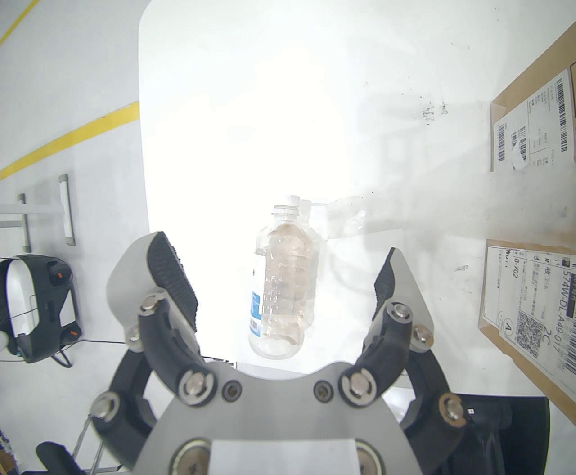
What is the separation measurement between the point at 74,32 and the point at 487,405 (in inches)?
107.57

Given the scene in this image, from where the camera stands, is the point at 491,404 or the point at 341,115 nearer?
the point at 341,115

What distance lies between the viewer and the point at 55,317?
1.250m

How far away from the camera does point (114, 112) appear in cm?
117.9

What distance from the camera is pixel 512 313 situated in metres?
0.160

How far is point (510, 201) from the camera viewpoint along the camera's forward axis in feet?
0.657

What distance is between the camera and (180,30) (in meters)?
0.301

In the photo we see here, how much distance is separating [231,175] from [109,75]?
1.558 metres

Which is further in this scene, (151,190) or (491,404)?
(491,404)

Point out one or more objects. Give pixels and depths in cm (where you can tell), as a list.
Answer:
- table [215, 112]: 29.4 cm
- cardboard box [532, 288]
- clear plastic bottle [281, 279]

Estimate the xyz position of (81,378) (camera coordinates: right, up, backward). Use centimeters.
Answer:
(-149.4, -104.1, -148.0)

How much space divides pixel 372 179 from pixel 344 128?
0.222 ft

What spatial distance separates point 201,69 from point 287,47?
12.8 centimetres

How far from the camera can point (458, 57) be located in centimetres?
20.3

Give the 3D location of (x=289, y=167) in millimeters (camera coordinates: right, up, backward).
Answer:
(12, 91, -269)

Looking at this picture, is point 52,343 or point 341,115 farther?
point 52,343

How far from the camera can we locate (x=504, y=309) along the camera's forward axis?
0.172 m

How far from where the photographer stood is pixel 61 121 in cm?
133.3
